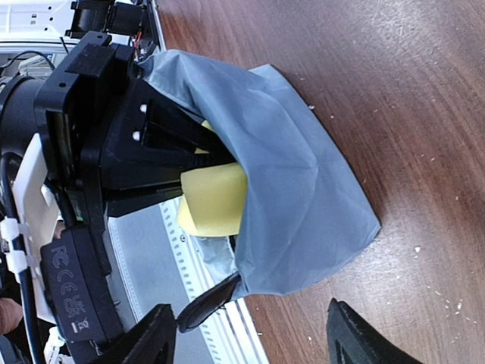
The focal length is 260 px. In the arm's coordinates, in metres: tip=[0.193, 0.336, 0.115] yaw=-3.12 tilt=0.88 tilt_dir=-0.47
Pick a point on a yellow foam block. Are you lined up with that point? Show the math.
Yellow foam block: pixel (211, 208)
Spot straight below the gripper: (322, 277)
Error right in the picture ≈ -0.031 m
Error up in the picture ≈ 0.041 m
Picture right, in the arm's axes = (cos(yaw), sin(yaw)) = (cos(-3.12), sin(-3.12)) = (-1.000, -0.022)
Picture up, in the arm's axes = (-sin(yaw), cos(yaw)) = (0.022, -1.000)
Move = error right × picture right + error up × picture up = -0.031 × (-1.000, -0.022) + 0.041 × (0.022, -1.000) = (0.032, -0.040) m
Target = tip + move = (0.193, 0.336) + (0.032, -0.040) = (0.225, 0.296) m
Length of the move = √(0.032² + (-0.040)²) = 0.051 m
Lined up (within 0.02 m)? 0.051 ≥ 0.02, so no
